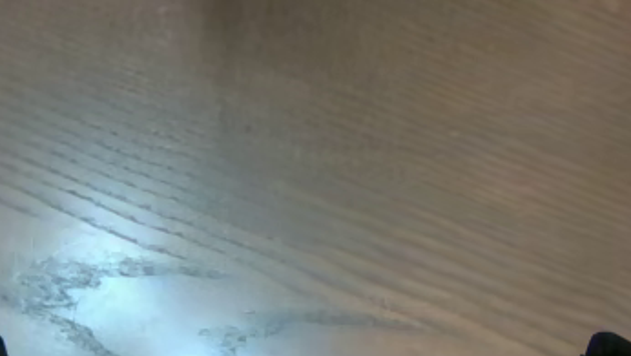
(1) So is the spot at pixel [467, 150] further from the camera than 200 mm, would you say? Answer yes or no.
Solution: yes
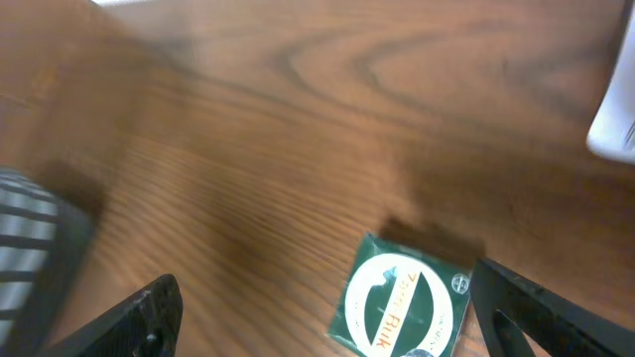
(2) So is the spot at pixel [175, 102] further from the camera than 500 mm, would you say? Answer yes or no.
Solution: no
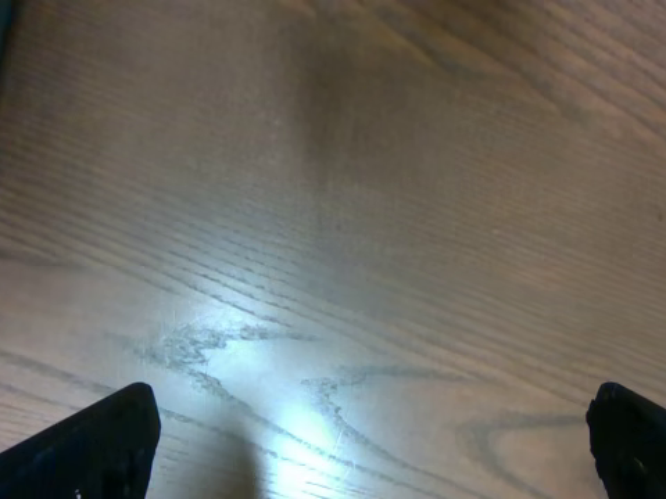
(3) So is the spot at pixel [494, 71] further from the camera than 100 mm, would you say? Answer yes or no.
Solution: yes
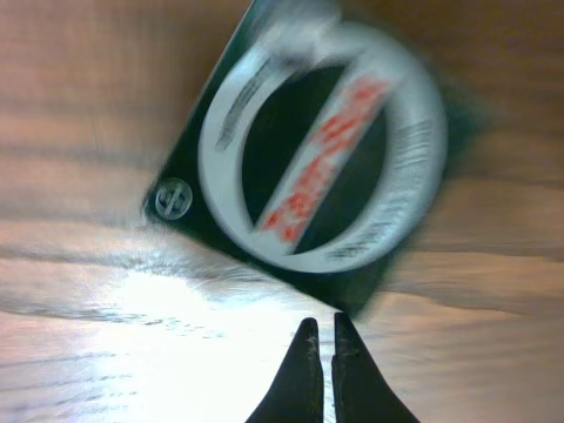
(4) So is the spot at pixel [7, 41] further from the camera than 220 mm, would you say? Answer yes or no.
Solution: no
